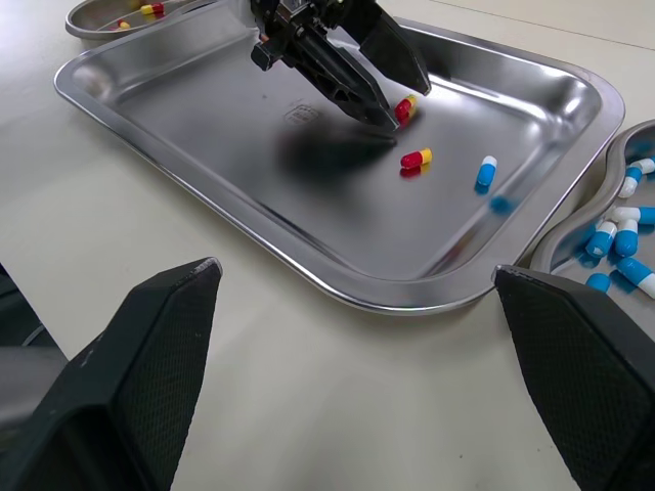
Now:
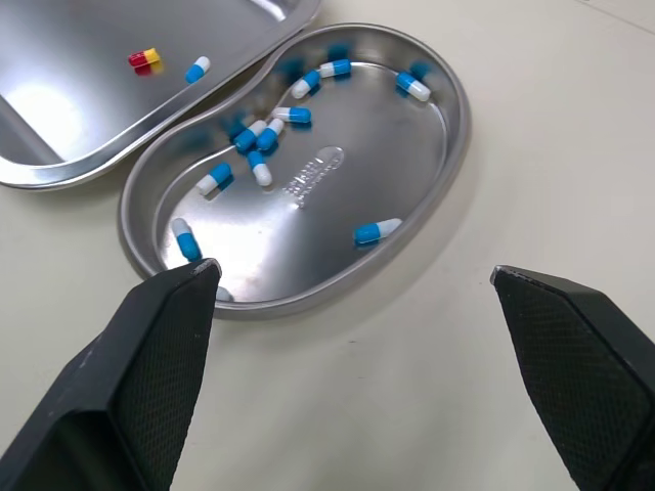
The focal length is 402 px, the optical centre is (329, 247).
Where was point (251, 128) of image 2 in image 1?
[602, 230]
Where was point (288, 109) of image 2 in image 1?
[637, 210]
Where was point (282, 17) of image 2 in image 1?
[542, 118]
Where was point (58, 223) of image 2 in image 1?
[398, 356]
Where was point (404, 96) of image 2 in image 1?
out of view
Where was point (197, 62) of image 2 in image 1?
[485, 162]
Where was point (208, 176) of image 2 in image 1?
hidden
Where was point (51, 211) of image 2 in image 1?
[380, 339]
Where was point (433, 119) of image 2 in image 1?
out of view
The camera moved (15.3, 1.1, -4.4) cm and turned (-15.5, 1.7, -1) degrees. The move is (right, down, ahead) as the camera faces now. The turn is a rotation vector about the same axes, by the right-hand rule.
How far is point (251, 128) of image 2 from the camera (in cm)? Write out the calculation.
Same point in image 1: (602, 230)
Lens distortion: small
Without the rotation = (602, 230) rotated by (15.5, -1.7, 1) degrees = (599, 123)
Shift in x = 599 - 251 = 348 px
Pixels from centre = 599 - 329 = 270 px
Depth = (focal length · move right - pixels from centre · move ahead) / shift = (402 · 15.3 - 270 · (-4.4)) / 348 = (6150.6 - (-1188)) / 348 = 7338.6 / 348 = 21.1 cm
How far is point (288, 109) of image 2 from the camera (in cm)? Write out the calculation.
Same point in image 1: (637, 210)
Lens distortion: small
Without the rotation = (637, 210) rotated by (15.5, -1.7, 1) degrees = (638, 103)
Shift in x = 638 - 288 = 350 px
Pixels from centre = 638 - 329 = 309 px
Depth = (focal length · move right - pixels from centre · move ahead) / shift = (402 · 15.3 - 309 · (-4.4)) / 350 = (6150.6 - (-1359.6)) / 350 = 7510.2 / 350 = 21.5 cm
